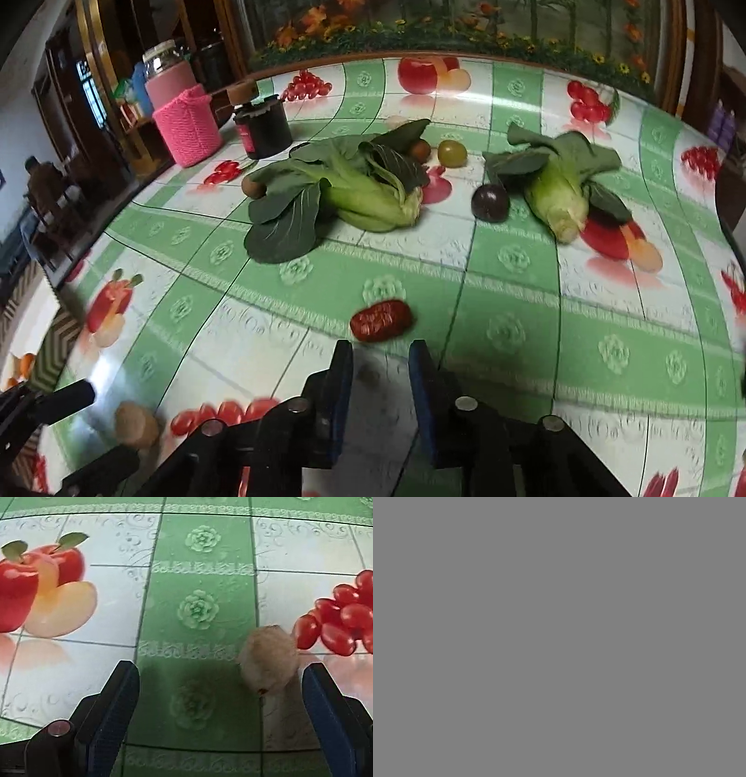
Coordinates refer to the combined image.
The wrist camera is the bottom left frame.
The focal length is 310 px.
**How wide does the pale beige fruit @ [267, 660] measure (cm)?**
2.5cm

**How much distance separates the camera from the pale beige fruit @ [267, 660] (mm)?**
122mm

